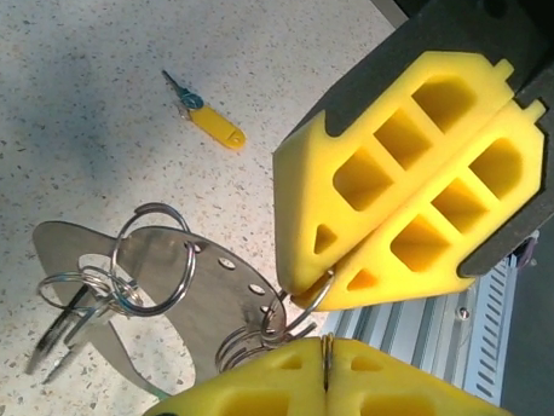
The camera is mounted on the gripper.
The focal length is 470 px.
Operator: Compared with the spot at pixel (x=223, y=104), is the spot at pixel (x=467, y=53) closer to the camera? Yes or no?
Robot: Yes.
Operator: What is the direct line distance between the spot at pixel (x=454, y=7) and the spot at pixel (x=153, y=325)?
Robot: About 24.6 centimeters.
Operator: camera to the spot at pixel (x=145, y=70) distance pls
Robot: About 36.5 centimeters.
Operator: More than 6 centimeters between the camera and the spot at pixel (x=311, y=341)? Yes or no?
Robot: Yes.
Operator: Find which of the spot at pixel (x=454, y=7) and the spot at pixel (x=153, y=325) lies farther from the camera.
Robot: The spot at pixel (x=153, y=325).
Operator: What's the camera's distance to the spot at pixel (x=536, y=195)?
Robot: About 9.6 centimeters.
